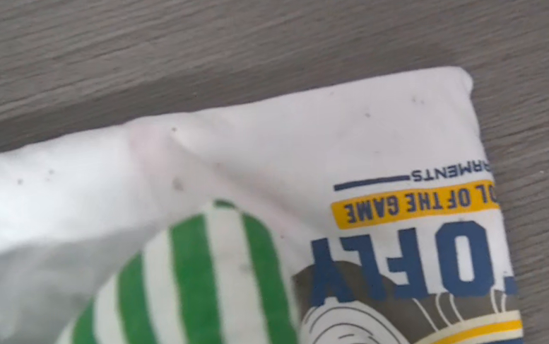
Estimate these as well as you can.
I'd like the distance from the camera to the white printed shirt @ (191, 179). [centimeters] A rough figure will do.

The depth is 21 cm.

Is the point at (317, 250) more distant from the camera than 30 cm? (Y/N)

N

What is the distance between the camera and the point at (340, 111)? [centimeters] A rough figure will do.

20 cm.

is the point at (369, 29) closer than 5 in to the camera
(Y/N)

N

